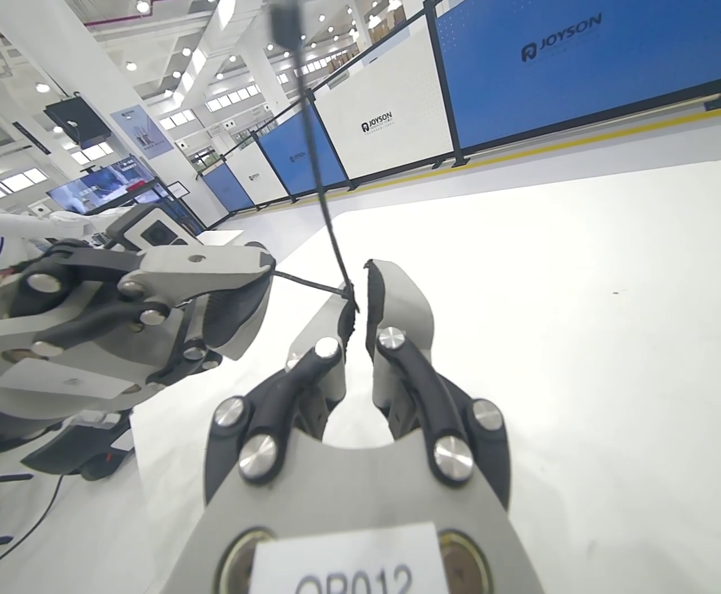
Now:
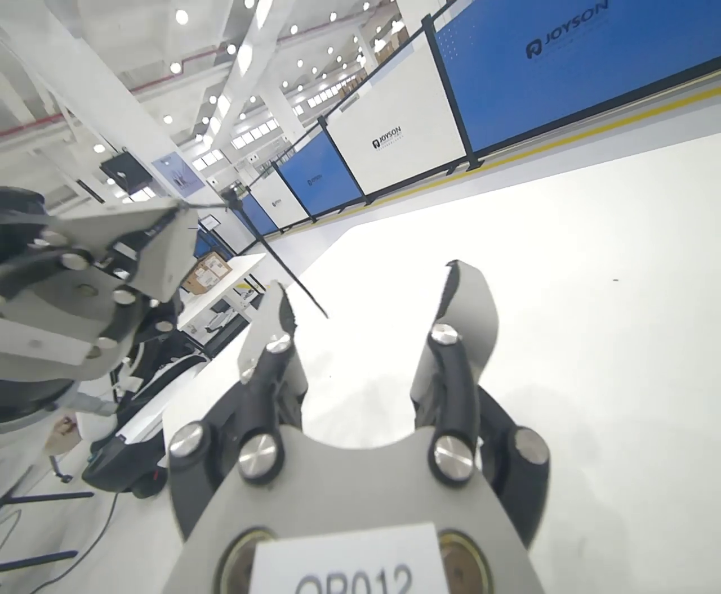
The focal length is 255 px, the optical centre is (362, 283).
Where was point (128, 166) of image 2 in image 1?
[81, 114]
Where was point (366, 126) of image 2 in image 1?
[355, 107]
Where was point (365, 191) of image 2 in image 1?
[349, 175]
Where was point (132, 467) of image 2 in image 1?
[80, 448]
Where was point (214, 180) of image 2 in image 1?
[183, 144]
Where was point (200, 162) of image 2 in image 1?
[168, 121]
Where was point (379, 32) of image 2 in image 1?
[375, 7]
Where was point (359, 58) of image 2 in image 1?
[352, 32]
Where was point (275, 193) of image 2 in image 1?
[253, 166]
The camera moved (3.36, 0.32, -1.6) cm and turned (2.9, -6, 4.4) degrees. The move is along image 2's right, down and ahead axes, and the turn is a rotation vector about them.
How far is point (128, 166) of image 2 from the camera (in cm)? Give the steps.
In image 1: (81, 114)
Lens distortion: too large to triangulate
Depth by eye: about 446.4 cm
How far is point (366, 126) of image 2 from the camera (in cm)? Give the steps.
In image 1: (355, 107)
Lens distortion: small
Corrected for the turn = (355, 107) rotated by (-2.9, 6, -4.4) degrees = (369, 125)
Disparity in x = 369 - 366 = 3 px, too small to triangulate
Depth by eye: about 248.7 cm
